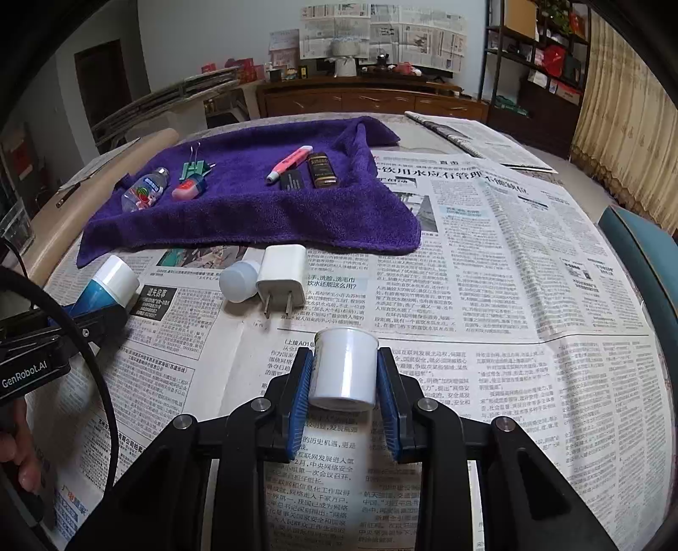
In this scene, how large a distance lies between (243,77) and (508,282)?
2327 millimetres

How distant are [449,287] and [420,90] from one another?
6.867ft

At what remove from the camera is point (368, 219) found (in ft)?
0.582

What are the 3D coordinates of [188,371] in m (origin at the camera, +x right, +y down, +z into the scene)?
(-0.090, 0.047, 0.128)

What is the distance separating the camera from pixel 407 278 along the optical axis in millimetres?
167

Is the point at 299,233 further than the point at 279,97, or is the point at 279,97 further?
the point at 279,97

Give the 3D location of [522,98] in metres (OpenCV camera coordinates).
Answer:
(1.644, -1.754, 1.482)

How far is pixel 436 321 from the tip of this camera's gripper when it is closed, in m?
0.058

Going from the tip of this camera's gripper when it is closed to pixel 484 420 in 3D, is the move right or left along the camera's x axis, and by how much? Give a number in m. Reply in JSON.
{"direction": "right", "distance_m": 0.070}

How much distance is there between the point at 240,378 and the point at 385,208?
0.147m

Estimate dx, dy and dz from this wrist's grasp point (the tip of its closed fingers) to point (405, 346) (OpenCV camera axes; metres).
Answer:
(0.033, -0.006, 0.008)

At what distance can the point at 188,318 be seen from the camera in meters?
0.151

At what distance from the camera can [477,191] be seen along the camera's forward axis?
233 mm

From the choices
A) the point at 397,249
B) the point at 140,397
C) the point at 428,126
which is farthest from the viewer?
the point at 428,126

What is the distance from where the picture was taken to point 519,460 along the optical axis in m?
0.048

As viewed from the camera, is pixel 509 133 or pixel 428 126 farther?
pixel 509 133

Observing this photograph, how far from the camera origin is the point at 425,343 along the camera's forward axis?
0.137 meters

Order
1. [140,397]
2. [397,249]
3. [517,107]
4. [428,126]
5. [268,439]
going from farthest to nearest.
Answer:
[517,107] > [428,126] > [397,249] > [140,397] > [268,439]

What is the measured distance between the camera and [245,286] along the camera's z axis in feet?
0.454

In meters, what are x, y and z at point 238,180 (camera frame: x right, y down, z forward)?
(-0.118, -0.122, 0.258)

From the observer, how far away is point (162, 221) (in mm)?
183

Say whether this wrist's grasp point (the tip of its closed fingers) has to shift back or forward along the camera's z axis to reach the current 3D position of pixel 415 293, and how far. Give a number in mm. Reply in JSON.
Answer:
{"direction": "forward", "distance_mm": 30}

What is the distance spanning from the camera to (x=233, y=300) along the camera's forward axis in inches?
5.71

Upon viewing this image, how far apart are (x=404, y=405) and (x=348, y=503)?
0.062 metres

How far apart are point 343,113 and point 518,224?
0.423m

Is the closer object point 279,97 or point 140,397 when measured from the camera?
point 140,397

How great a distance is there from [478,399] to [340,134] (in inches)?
12.91
